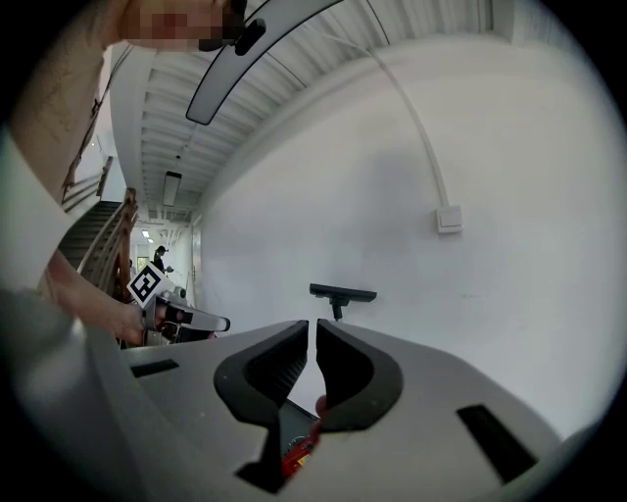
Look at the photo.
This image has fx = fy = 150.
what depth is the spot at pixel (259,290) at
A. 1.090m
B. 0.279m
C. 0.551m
A
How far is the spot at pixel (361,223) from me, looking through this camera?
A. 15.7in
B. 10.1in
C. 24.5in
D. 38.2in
C
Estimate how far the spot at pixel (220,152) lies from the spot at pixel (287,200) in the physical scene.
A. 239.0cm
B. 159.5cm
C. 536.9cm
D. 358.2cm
B
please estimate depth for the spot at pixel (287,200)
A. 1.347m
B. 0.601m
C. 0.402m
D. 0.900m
D
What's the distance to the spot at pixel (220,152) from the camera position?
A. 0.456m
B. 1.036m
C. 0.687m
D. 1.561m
D
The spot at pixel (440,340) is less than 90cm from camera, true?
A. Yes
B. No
A
